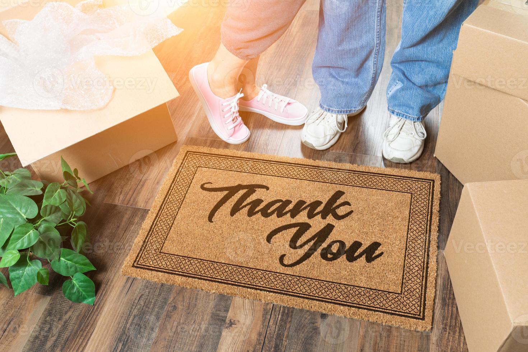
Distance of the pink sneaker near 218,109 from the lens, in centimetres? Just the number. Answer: 150.2
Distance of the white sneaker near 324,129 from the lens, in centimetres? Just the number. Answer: 145.5
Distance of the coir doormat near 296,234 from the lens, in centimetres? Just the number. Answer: 130.6
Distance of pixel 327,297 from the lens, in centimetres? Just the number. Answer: 121.2
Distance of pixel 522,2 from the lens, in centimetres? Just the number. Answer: 114.8
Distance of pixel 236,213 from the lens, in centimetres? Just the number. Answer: 135.3
